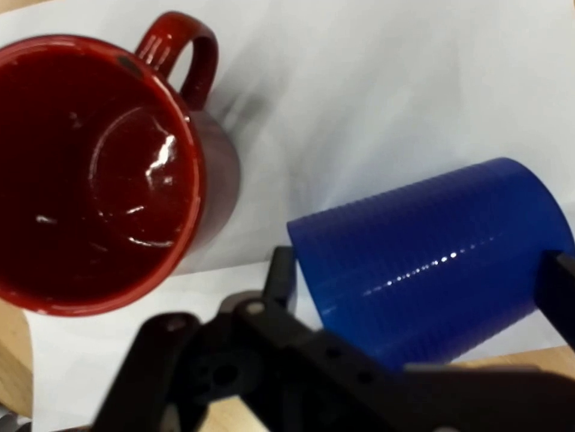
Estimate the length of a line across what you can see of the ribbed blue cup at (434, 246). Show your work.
Physical size ≈ 6.4 cm
Endpoints: (415, 183), (466, 351)
Size in pixels = sqrt((466 - 415)^2 + (351 - 183)^2) = 176 px
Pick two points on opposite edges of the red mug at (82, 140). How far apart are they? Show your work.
Physical size ≈ 8.8 cm
Endpoints: (64, 35), (113, 309)
Size in pixels = sqrt((113 - 64)^2 + (309 - 35)^2) = 278 px
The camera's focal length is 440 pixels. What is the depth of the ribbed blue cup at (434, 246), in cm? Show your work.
Depth = focal length * physical size / size in pixels = 440 * 6.4 / 176 = 16.0 cm
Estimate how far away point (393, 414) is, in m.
0.07
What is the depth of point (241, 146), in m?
0.23
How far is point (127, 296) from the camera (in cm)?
14.2
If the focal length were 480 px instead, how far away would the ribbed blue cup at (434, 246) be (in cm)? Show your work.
Depth = focal length * physical size / size in pixels = 480 * 6.4 / 176 = 17.5 cm
